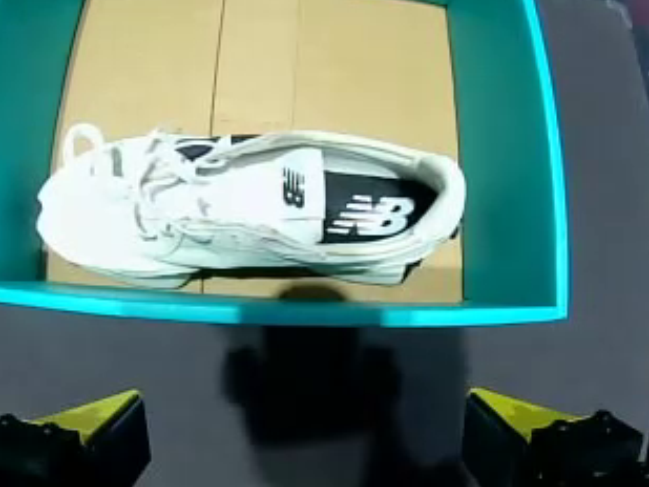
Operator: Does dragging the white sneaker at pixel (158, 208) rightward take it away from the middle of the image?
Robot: no
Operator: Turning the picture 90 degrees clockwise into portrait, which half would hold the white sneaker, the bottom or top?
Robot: top
